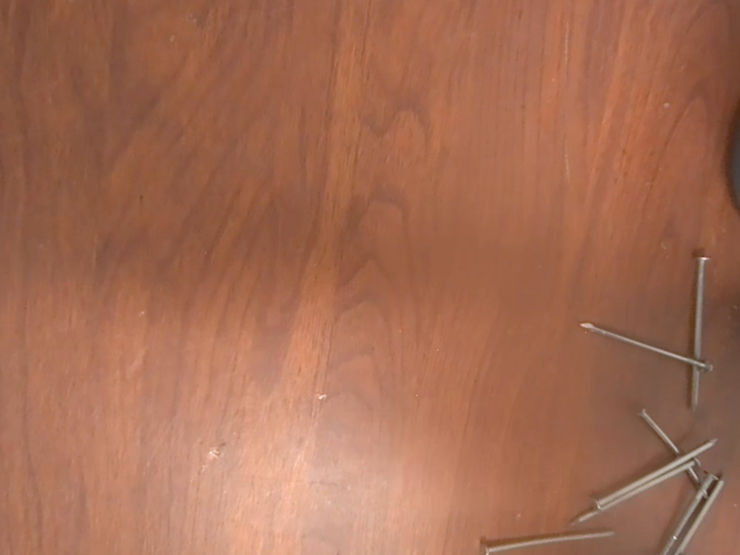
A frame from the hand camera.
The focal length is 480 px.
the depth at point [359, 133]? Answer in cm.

around 18.9 centimetres

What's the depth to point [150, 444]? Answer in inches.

around 7.2 inches

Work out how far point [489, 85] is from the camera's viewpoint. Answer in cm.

around 19.8 centimetres

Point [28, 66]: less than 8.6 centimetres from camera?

no

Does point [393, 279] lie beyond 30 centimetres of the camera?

no

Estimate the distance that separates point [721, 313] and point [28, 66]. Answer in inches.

around 12.0 inches

